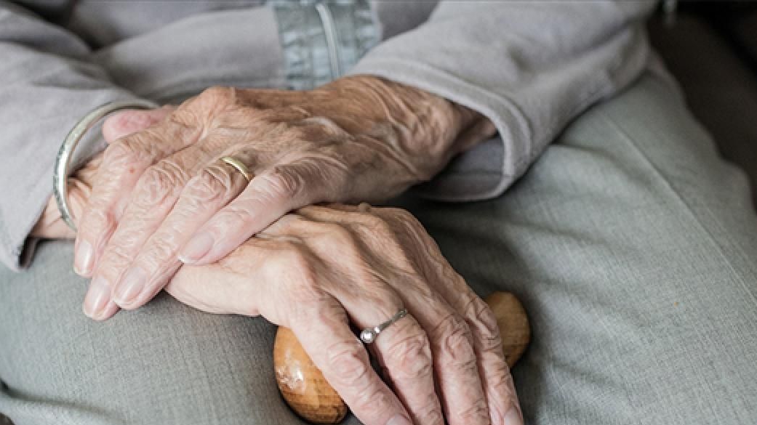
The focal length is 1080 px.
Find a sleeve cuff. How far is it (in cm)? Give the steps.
Position in the image: (480, 159)
Endpoints: (370, 57), (513, 181)
Span in the image = √((513 − 370)² + (181 − 57)²) = 189 px
True span ≈ 8.5 cm
Depth = focal length × true span / span in the image = 1080 × 8.5 / 189 = 48.6 cm
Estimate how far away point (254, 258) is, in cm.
39.5
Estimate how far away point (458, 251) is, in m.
0.481
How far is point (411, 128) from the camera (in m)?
0.476
